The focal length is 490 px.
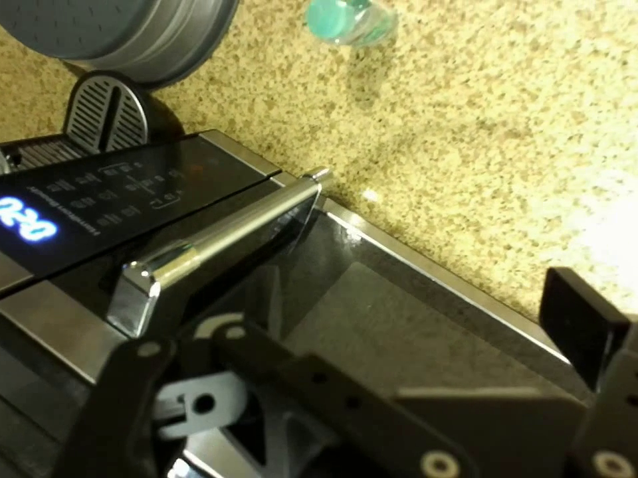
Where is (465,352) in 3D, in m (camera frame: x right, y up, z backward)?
(0.099, -0.077, -0.328)

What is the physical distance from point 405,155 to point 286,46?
0.137 m

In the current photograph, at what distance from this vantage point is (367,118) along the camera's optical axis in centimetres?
40.9

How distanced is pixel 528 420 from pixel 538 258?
0.332 m

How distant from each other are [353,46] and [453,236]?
0.174 metres

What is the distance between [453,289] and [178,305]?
229 millimetres

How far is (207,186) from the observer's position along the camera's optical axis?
1.148 ft

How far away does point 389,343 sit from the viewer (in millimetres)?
299

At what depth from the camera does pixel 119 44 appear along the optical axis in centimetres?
39.4

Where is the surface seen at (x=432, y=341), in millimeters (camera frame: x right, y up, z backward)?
(75, -68, -321)

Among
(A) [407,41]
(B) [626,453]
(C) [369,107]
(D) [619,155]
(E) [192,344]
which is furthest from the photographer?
(C) [369,107]

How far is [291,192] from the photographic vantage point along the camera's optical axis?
0.321 m

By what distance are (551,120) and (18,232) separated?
0.349 meters

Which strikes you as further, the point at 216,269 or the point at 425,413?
the point at 216,269

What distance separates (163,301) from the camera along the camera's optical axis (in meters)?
0.211

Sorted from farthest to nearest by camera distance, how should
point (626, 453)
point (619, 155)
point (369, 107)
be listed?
point (369, 107) → point (619, 155) → point (626, 453)

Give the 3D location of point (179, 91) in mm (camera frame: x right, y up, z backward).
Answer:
(-135, 142, -470)

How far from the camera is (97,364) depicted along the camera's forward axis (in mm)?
195

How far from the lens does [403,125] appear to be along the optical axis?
399 mm

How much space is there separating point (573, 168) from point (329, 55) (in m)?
0.211

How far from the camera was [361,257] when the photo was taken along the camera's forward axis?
37.2 cm

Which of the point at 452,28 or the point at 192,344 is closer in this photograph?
the point at 192,344

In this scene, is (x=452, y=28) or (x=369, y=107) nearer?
(x=452, y=28)
